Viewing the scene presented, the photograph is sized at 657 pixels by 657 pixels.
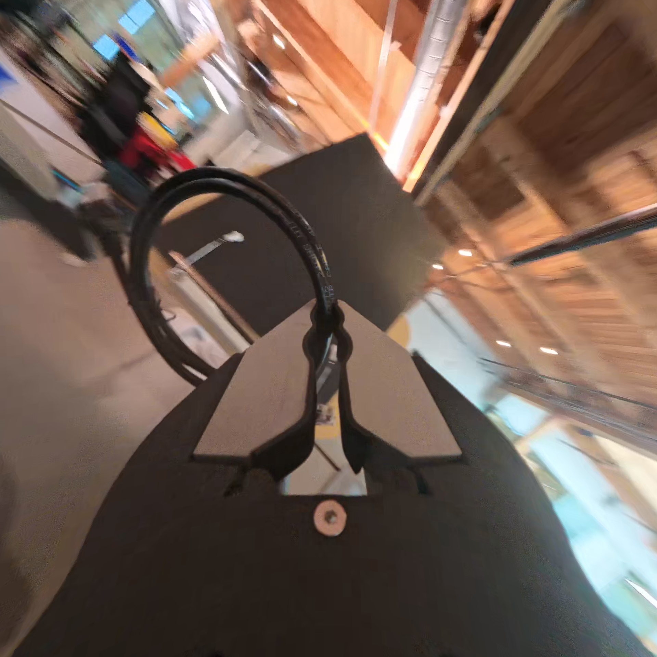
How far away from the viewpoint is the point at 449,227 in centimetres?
484.5

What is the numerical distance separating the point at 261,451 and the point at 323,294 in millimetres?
73

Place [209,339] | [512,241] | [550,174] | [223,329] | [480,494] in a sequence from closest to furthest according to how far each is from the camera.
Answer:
[480,494]
[223,329]
[209,339]
[550,174]
[512,241]

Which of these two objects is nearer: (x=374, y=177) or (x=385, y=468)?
(x=385, y=468)

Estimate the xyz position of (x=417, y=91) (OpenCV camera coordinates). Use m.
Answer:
(0.736, -1.957, 2.277)

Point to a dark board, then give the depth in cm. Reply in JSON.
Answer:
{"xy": [337, 220], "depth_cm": 42.4}

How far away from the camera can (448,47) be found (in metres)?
1.888

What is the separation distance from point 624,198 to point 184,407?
142.99 inches

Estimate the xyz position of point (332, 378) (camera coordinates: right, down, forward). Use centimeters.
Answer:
(0.5, 6.4, 35.4)

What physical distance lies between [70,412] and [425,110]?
3.206m

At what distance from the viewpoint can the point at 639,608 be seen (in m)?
4.292

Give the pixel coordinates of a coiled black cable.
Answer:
(222, 185)

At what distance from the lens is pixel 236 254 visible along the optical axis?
33.3cm

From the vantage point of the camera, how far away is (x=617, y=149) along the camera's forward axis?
7.094ft

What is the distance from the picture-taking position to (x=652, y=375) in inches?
137.89

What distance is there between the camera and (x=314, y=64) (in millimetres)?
3921

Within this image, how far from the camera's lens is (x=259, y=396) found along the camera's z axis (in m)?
0.079

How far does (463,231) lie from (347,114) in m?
2.910

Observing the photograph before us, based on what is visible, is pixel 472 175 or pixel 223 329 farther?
pixel 472 175
